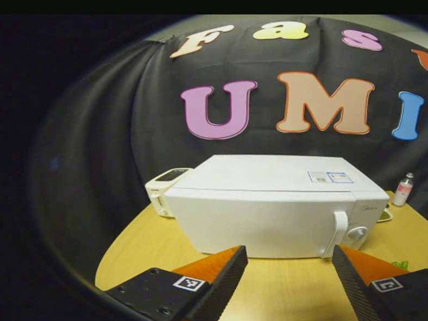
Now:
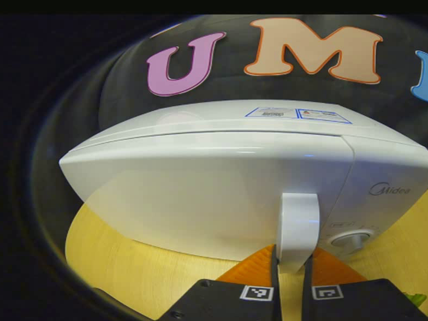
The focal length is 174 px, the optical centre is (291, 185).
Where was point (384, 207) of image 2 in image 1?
[369, 212]
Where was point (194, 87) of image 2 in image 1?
[233, 135]
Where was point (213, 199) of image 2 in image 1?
[305, 212]
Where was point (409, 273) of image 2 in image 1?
[397, 257]
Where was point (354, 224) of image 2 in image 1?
[358, 224]
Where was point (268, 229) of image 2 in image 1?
[322, 225]
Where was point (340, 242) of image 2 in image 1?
[353, 234]
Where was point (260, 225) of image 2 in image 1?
[319, 223]
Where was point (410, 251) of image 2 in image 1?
[397, 245]
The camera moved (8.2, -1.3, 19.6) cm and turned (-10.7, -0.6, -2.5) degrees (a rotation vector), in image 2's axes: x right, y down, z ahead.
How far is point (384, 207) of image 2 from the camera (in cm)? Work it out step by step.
Same point in image 1: (369, 212)
Lens distortion: too large to triangulate
Depth by eye ≈ 12.8 cm
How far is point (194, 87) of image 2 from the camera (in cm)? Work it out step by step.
Same point in image 1: (233, 135)
Lens distortion: too large to triangulate
Depth by eye ≈ 37.3 cm
